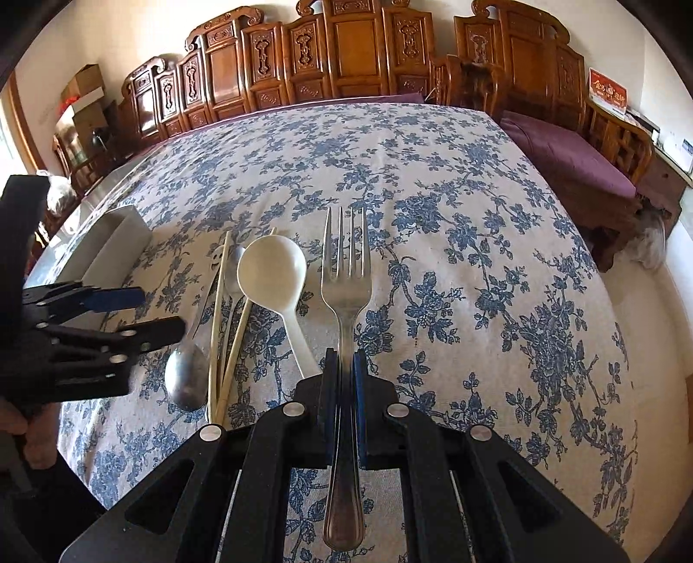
Need depth of the floral tablecloth @ (476,260) from the camera. A rough figure will do. Reply in plain English.
Answer:
The camera is 204 mm from the floral tablecloth @ (476,260).
Point to the metal fork.
Answer:
(345,277)
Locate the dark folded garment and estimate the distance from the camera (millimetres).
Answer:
I don't see any dark folded garment in this image.
